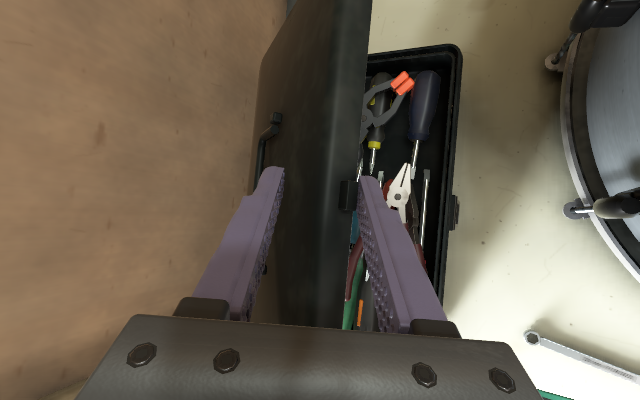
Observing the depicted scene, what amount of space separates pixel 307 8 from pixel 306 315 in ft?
0.668

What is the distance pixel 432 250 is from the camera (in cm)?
30.0

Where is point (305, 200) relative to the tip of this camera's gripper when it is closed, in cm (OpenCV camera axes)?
(-0.9, 0.9, 0.5)

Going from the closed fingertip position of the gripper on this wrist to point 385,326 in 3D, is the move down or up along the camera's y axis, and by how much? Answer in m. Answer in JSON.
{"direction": "down", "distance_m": 0.048}

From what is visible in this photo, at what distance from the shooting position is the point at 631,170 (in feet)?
0.795

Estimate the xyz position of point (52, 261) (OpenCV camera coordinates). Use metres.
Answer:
(-0.198, 0.046, 0.215)

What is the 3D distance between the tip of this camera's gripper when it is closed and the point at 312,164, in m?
0.013

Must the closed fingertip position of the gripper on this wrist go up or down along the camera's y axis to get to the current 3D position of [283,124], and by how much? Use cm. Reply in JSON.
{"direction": "up", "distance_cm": 5.1}

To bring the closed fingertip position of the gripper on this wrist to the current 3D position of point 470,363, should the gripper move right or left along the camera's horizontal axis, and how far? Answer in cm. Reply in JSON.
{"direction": "right", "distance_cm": 3.0}

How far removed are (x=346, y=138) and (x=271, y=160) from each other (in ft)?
0.345

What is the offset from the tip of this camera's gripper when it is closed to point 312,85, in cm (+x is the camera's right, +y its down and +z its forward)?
(-0.5, -6.3, 1.3)

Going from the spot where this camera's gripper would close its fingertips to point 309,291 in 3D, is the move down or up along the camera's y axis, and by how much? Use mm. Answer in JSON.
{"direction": "down", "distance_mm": 59}

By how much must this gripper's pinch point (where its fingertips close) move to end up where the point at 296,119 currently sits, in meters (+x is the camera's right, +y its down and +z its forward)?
(-0.017, -0.047, 0.034)

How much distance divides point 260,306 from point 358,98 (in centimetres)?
17.6

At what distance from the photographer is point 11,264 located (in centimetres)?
19.4

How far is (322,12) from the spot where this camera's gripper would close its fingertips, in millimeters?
107

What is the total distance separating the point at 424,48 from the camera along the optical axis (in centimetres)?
28.4

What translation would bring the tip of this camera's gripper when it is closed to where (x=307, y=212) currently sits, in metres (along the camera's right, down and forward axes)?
(-0.007, 0.016, 0.001)

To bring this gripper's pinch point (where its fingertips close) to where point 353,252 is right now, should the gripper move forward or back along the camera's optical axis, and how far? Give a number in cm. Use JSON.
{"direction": "forward", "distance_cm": 13.1}

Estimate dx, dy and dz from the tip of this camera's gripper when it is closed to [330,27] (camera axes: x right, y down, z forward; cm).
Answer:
(0.6, -8.9, -0.3)
